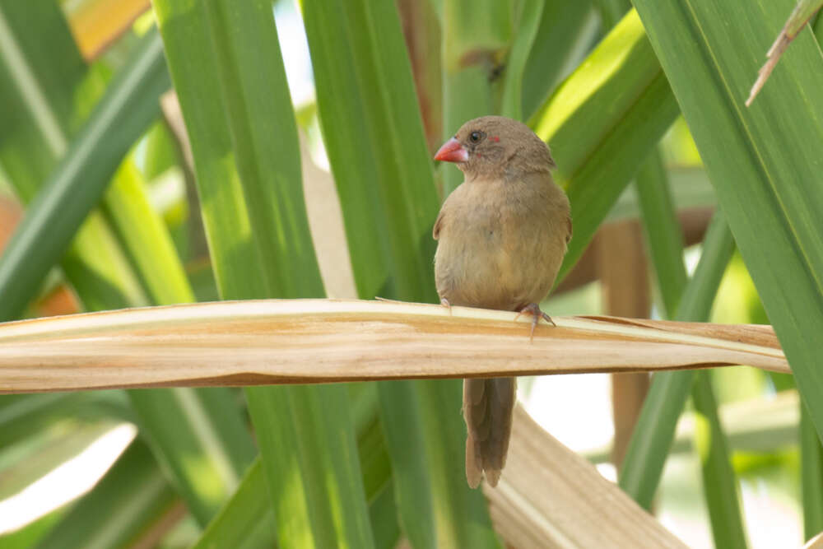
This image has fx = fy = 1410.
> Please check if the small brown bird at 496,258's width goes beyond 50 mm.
no
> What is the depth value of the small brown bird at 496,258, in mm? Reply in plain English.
I'd say 425 mm.
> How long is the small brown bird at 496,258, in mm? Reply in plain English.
Roughly 108 mm.
